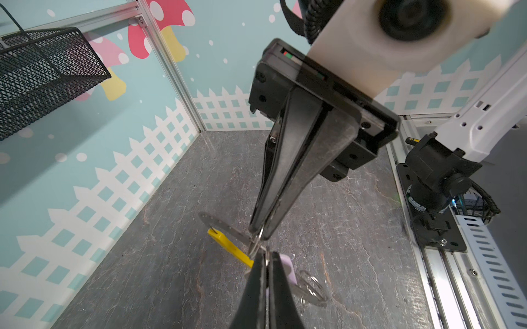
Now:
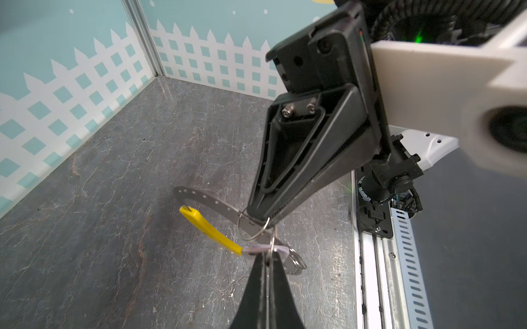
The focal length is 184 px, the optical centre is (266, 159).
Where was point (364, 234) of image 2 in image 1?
[427, 250]
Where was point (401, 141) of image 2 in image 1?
[436, 138]
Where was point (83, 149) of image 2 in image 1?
[150, 201]
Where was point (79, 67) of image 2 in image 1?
[146, 139]
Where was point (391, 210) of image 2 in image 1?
[457, 217]
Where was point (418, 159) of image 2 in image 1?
[462, 152]
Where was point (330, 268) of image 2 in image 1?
[392, 293]
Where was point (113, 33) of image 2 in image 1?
[167, 108]
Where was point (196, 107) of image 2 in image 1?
[233, 150]
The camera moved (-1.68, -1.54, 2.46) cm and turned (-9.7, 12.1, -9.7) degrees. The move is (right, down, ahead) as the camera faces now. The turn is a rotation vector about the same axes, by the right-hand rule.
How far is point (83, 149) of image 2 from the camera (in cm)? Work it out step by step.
In image 1: (150, 201)
Lens distortion: small
With the camera's turn undone = (150, 201) rotated by (9.7, -12.1, 9.7) degrees = (85, 147)
Shift in x = 85 − 83 = 2 px, too small to triangulate
Estimated depth ≈ 47.5 cm
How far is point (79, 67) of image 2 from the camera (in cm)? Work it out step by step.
In image 1: (146, 139)
Lens distortion: small, but non-square pixels can throw off triangulation
Estimated depth ≈ 47.9 cm
